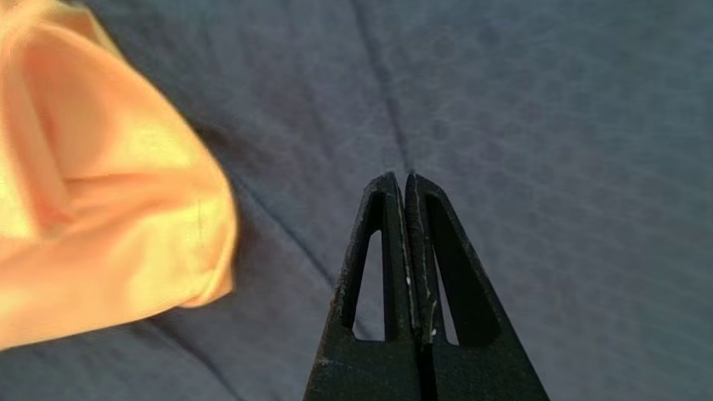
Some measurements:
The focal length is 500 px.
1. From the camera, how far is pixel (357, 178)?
6.1 in
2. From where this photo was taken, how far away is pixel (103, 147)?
5.9 in
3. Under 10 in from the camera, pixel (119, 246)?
yes
